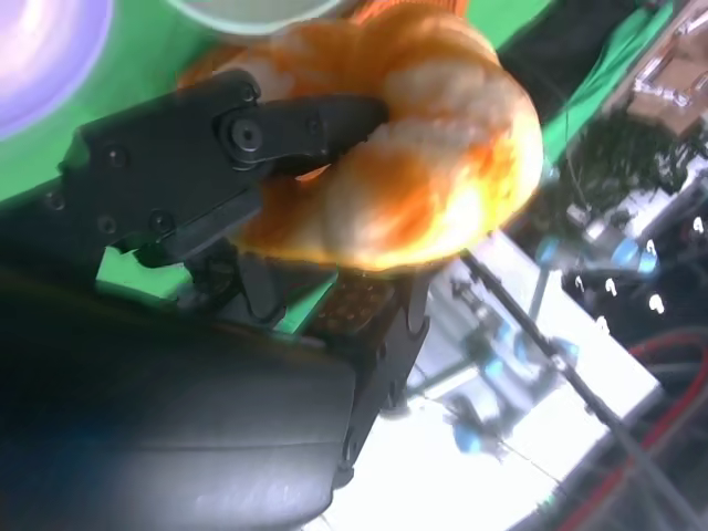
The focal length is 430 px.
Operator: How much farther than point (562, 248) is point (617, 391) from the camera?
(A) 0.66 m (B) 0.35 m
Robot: B
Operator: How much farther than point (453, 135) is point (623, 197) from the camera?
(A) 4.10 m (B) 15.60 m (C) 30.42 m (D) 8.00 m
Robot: A
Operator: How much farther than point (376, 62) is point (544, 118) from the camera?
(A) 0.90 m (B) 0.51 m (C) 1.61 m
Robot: A
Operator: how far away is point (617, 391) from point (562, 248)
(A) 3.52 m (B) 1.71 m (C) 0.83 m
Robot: C
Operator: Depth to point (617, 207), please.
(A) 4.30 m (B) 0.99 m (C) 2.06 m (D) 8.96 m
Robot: A
